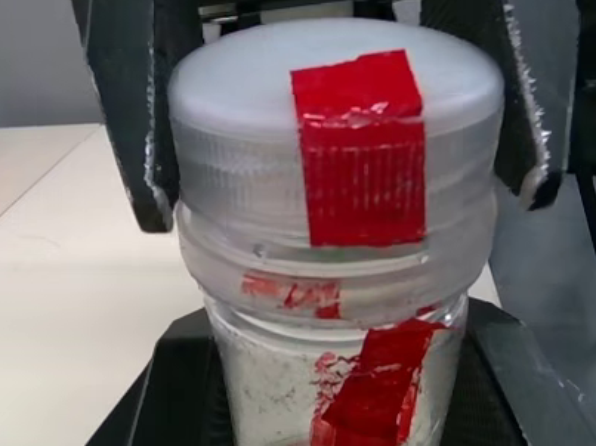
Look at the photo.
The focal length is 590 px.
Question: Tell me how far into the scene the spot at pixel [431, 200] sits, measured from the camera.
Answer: 6 cm

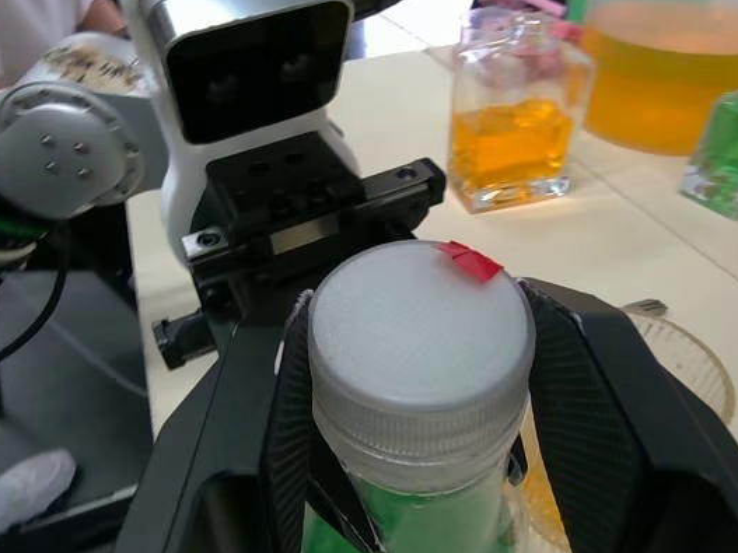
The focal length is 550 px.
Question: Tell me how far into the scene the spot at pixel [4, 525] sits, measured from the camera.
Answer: 90 cm

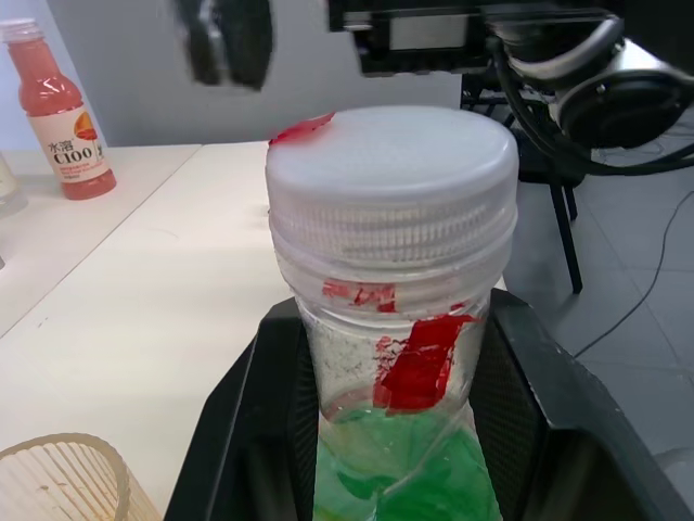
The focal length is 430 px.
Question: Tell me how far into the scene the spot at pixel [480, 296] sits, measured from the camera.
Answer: 6 cm

